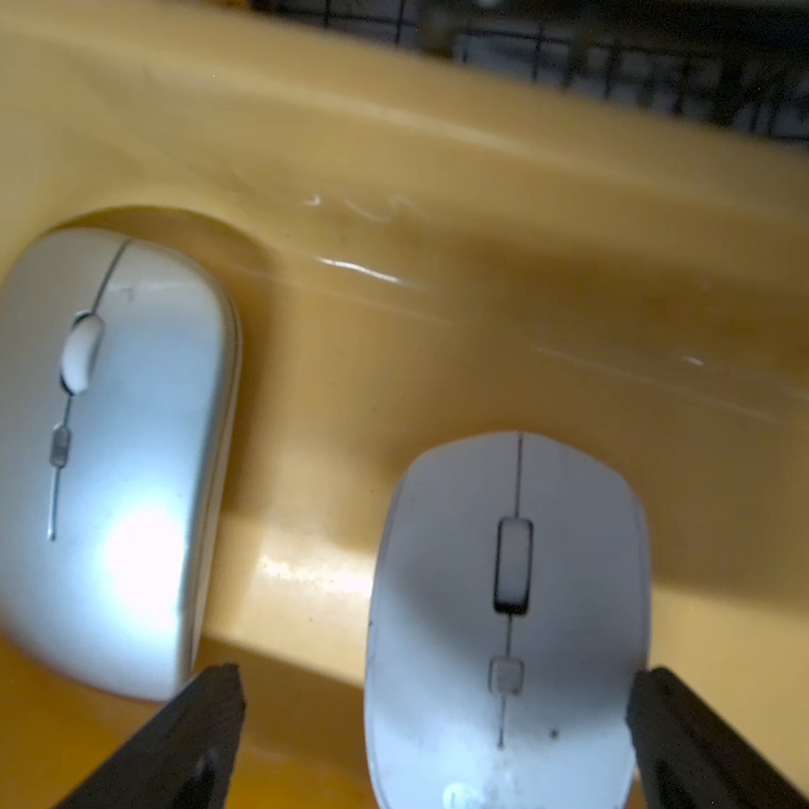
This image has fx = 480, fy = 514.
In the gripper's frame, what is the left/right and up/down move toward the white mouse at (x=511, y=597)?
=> 0.5 inches right and 0.6 inches up.
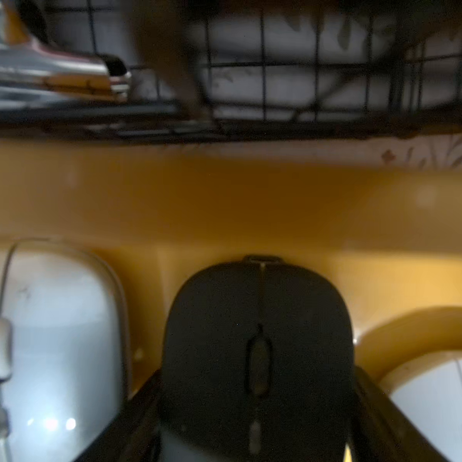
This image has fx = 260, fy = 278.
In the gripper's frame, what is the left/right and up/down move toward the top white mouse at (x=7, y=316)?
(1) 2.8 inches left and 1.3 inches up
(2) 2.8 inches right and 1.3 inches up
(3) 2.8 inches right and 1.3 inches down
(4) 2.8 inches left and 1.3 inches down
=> 1
